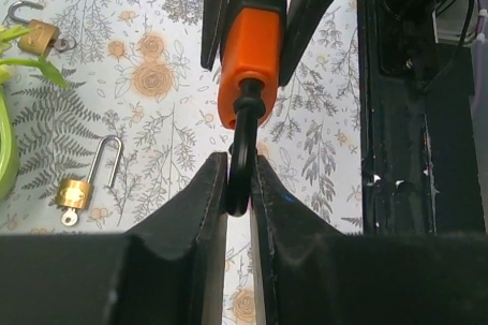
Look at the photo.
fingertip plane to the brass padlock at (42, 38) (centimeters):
27
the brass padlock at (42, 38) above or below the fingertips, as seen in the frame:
above
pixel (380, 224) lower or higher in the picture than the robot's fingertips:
lower
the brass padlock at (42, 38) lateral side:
left
